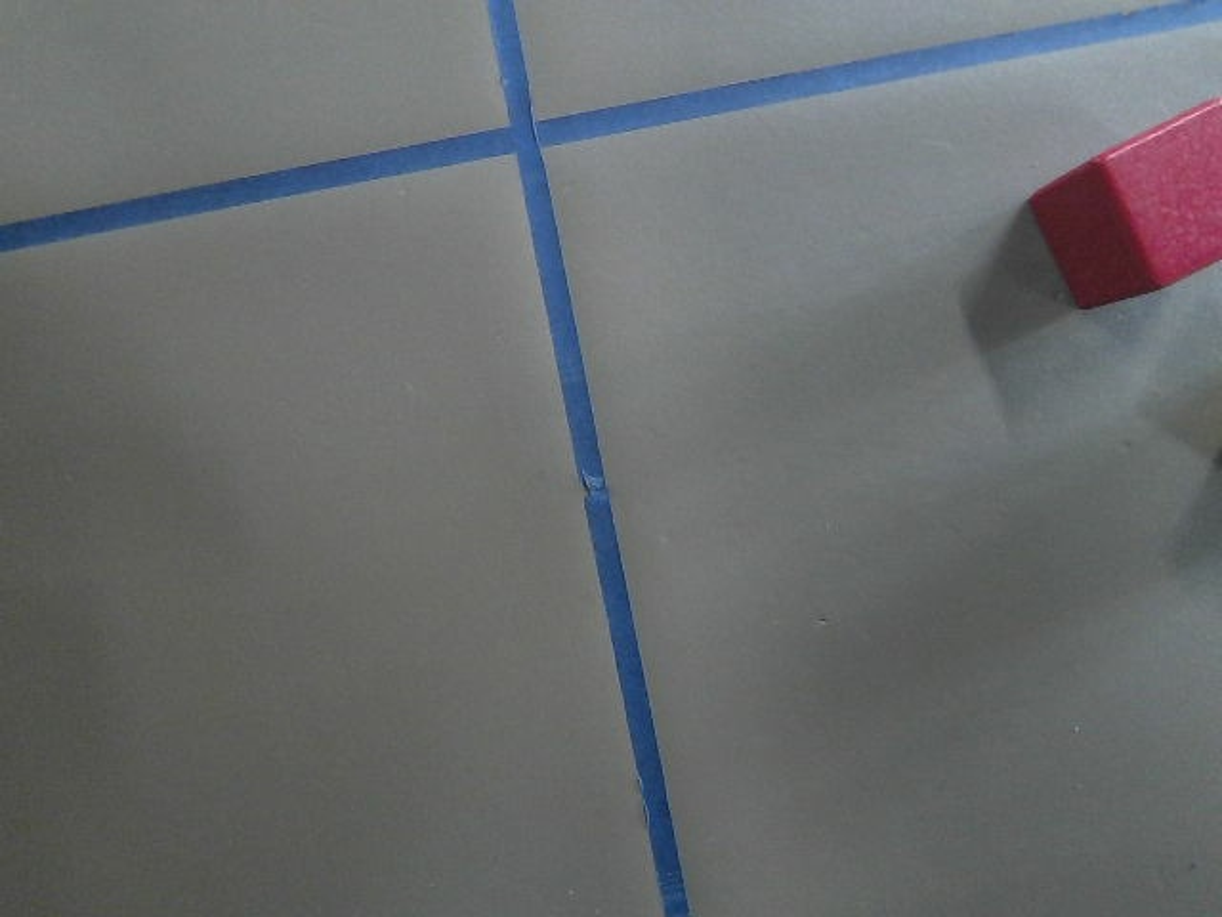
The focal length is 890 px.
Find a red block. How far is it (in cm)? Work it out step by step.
Pixel: (1131, 224)
Endpoints: (1121, 145), (1185, 276)
Span in the image = √((1185 − 1121)² + (276 − 145)²) = 146 px
Actual span ≈ 4.8 cm
Distance = focal length × actual span / span in the image = 890 × 4.8 / 146 = 29.3 cm
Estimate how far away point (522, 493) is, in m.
0.34
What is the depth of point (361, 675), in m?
0.34
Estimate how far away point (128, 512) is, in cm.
33.5
